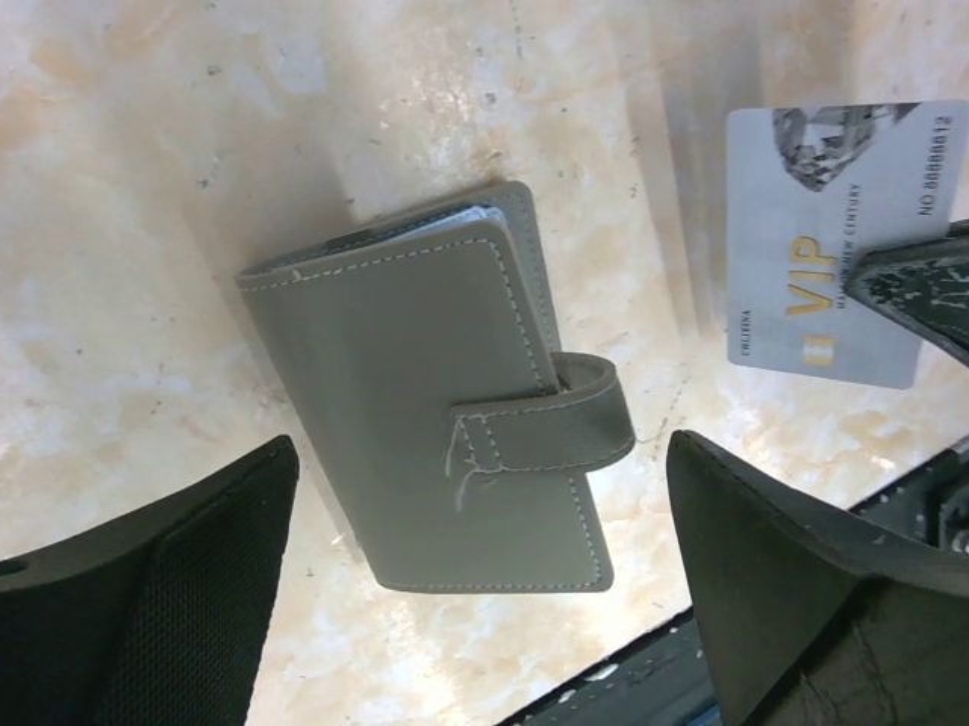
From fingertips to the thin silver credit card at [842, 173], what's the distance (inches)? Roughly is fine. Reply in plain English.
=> 5 in, roughly.
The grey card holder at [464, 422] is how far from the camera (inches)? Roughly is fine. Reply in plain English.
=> It's roughly 6 in from the lens.
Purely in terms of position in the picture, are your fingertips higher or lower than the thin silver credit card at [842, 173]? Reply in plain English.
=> The fingertips are lower in the picture.
